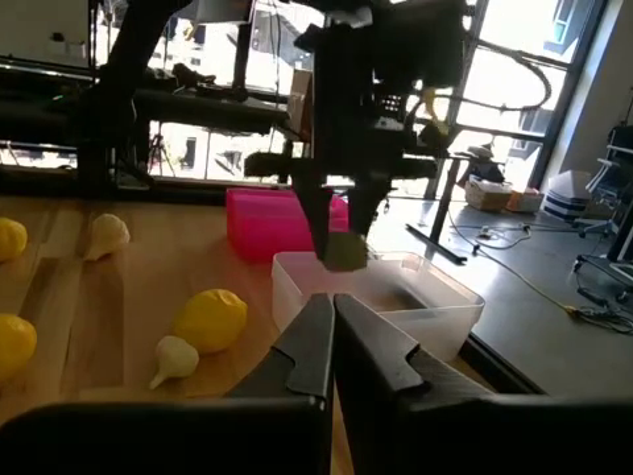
Q: How far do the fingertips need to slide left or right to match up with the pink bin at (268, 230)?
A) 49 mm left B) 49 mm right
A: A) 49 mm left
Q: Shift the hand to face the garlic at (177, 355): how much over and up or down?
A) 104 mm right, then 144 mm down B) 104 mm left, then 144 mm down C) 104 mm right, then 144 mm up D) 104 mm left, then 144 mm up
A: B) 104 mm left, then 144 mm down
